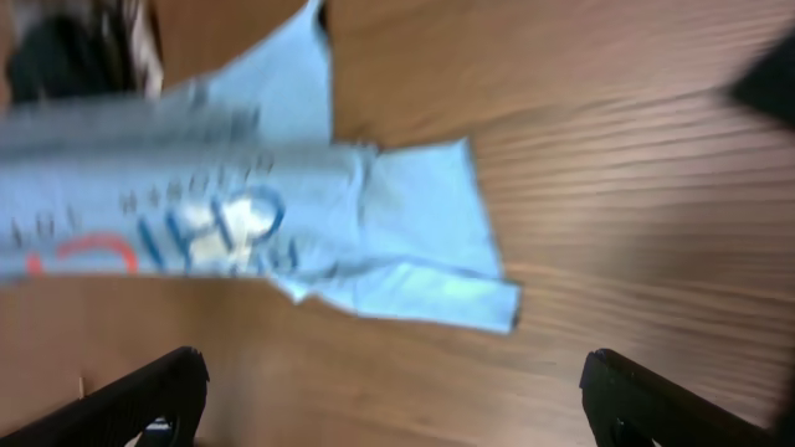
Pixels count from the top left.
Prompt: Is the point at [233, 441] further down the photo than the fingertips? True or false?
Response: True

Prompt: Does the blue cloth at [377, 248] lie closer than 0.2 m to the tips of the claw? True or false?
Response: False

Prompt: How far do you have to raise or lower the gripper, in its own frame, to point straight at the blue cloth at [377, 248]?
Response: 0.117 m down

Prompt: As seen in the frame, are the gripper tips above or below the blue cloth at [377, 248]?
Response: Below

